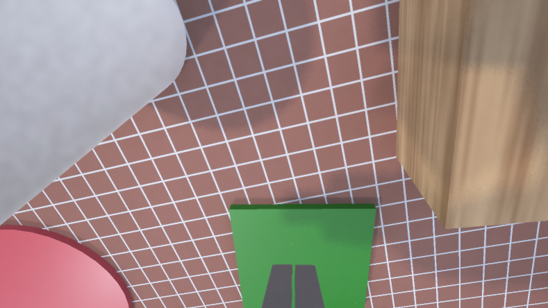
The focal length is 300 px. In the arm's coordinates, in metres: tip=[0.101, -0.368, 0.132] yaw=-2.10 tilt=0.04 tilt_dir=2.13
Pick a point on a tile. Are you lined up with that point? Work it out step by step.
Tile: at (306, 243)
Spot straight below the gripper: (296, 192)
Gap right in the picture: about 0.006 m
Gap up in the picture: about -0.028 m
Picture right, in the arm's axes = (cos(yaw), sin(yaw)) = (cos(-2.10), sin(-2.10)) = (-0.505, -0.863)
Picture up, in the arm's axes = (-sin(yaw), cos(yaw)) = (0.863, -0.505)
Move = gap right * picture right + gap up * picture up = 0.006 * (-0.505, -0.863) + (-0.028) * (0.863, -0.505) = (-0.027, 0.009) m
Goal = tip + move = (0.101, -0.368) + (-0.027, 0.009) = (0.074, -0.359) m
Length of the move = sqrt((-0.027)^2 + 0.009^2) = 0.028 m
Lined up (within 0.02 m)? 0.028 >= 0.02, so no
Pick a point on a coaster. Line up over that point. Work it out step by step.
Coaster: at (55, 285)
Spot straight below the gripper: (296, 192)
Gap right in the picture: about -0.140 m
Gap up in the picture: about -0.064 m
Picture right, in the arm's axes = (cos(yaw), sin(yaw)) = (cos(-2.10), sin(-2.10)) = (-0.505, -0.863)
Picture up, in the arm's axes = (-sin(yaw), cos(yaw)) = (0.863, -0.505)
Move = gap right * picture right + gap up * picture up = -0.140 * (-0.505, -0.863) + (-0.064) * (0.863, -0.505) = (0.015, 0.153) m
Goal = tip + move = (0.101, -0.368) + (0.015, 0.153) = (0.116, -0.215) m
Length of the move = sqrt(0.015^2 + 0.153^2) = 0.154 m
Lined up before moving (within 0.02 m)? 0.154 >= 0.02, so no
